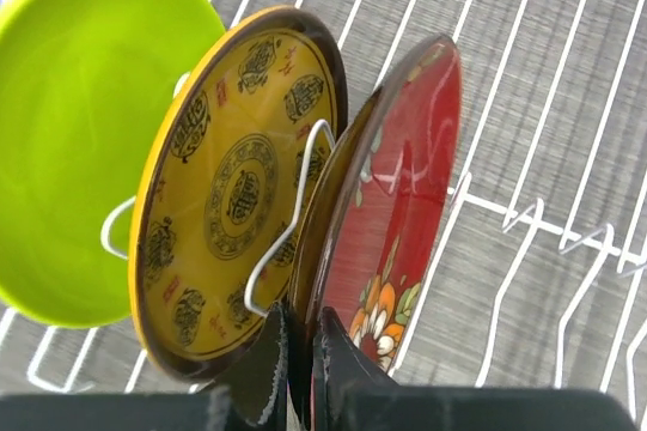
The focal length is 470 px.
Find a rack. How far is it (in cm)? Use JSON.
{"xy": [559, 280], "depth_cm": 25.9}
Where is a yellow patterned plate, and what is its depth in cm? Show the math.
Position in the image: (218, 184)
Edges: (154, 360), (301, 11)
Apparent size = √((301 - 154)² + (360 - 11)²) = 379 px
Real size ≈ 12.8 cm
Depth = focal length · real size / apparent size = 470 · 12.8 / 379 = 15.9 cm
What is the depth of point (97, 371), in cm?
25.5
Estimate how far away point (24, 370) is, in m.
0.255
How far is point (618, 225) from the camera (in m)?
0.263
